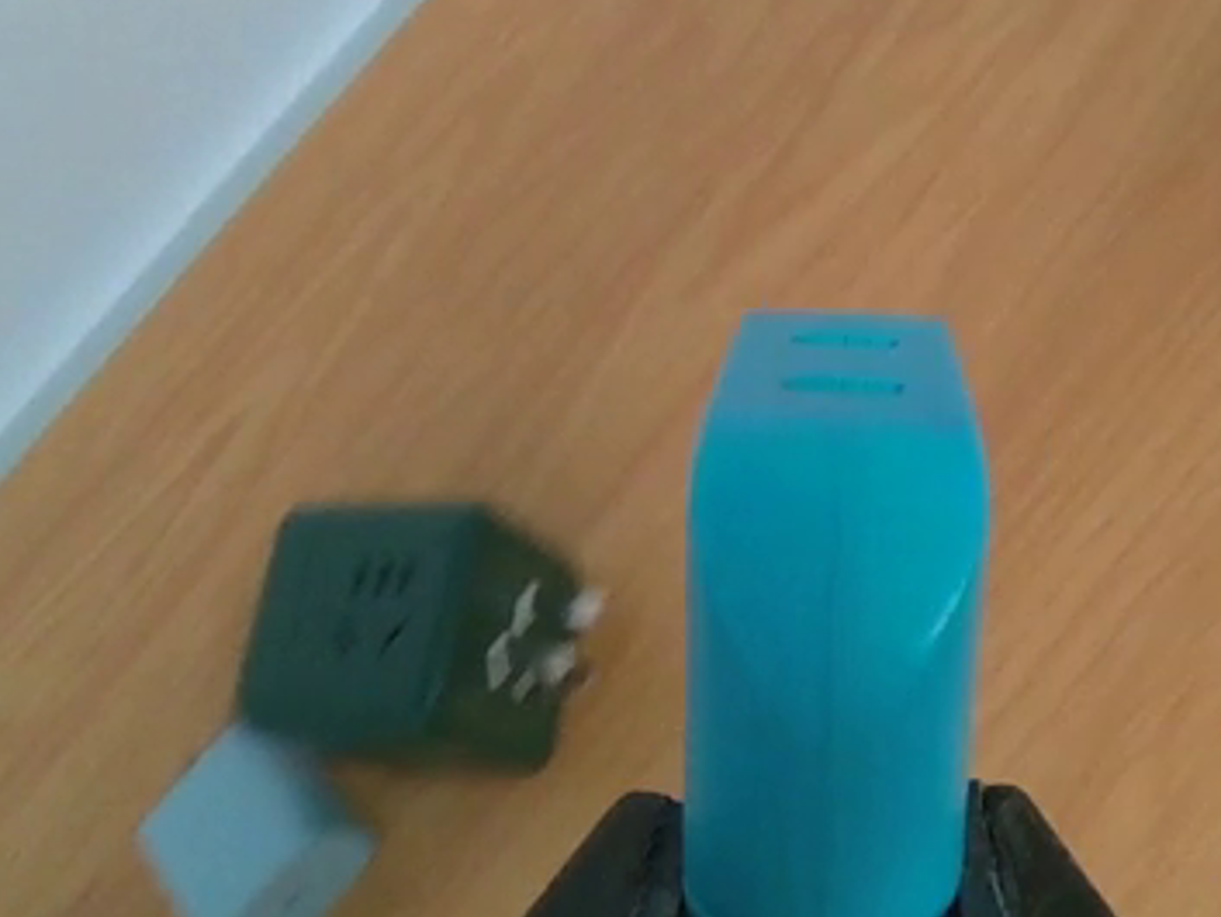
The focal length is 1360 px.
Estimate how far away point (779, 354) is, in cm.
9.7
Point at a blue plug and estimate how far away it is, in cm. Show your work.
Position in the image: (835, 583)
Edge pixels: (686, 766), (966, 771)
Size in the image = √((966 − 686)² + (771 − 766)²) = 280 px
Real size ≈ 1.5 cm
Depth = focal length × real size / size in the image = 1360 × 1.5 / 280 = 7.3 cm
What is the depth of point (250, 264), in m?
0.450
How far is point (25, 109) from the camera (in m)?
0.429
